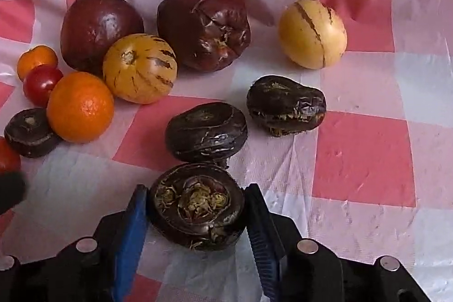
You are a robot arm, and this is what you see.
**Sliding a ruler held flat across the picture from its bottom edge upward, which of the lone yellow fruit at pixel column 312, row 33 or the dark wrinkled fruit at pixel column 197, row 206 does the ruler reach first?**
the dark wrinkled fruit

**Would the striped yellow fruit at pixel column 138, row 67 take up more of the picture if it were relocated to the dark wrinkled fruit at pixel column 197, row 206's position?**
yes

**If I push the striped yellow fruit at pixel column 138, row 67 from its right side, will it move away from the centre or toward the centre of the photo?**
away from the centre

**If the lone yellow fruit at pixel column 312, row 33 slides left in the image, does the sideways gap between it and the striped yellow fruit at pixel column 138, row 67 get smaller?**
yes

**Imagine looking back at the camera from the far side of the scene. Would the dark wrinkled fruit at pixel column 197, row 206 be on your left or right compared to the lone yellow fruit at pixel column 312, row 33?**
right

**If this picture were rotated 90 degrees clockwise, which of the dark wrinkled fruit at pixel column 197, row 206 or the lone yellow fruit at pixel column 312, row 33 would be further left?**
the dark wrinkled fruit

